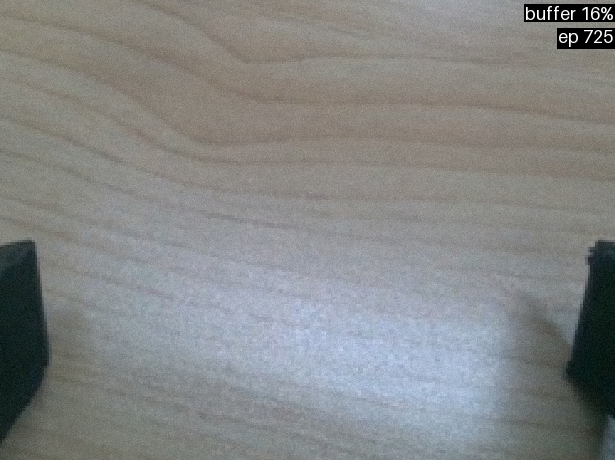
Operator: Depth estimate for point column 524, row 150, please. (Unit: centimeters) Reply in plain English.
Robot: From where the picture was taken, point column 524, row 150 is about 12.1 cm away.
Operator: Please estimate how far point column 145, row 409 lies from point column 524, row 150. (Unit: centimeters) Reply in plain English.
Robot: As the crow flies, point column 145, row 409 to point column 524, row 150 is 9.3 cm.
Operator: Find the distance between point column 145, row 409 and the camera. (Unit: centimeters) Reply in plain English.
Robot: The camera is separated from point column 145, row 409 by 9.1 cm.
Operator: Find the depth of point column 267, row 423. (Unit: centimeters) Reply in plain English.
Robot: The distance from the camera to point column 267, row 423 is 9.1 cm.
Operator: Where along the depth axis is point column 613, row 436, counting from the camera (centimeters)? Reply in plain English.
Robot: The photo places point column 613, row 436 at a depth of 9.5 cm.
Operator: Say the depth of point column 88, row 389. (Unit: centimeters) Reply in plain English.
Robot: The camera sees point column 88, row 389 at a depth of 9.1 cm.
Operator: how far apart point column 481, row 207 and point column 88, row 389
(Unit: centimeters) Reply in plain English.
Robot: The distance from point column 481, row 207 to point column 88, row 389 is 8.3 cm.
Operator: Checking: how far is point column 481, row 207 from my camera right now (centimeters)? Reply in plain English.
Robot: The photo places point column 481, row 207 at a depth of 11.3 cm.
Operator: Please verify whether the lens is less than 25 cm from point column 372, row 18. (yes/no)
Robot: yes
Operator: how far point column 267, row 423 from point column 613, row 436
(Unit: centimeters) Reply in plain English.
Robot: distance from point column 267, row 423 to point column 613, row 436 is roughly 5.8 cm
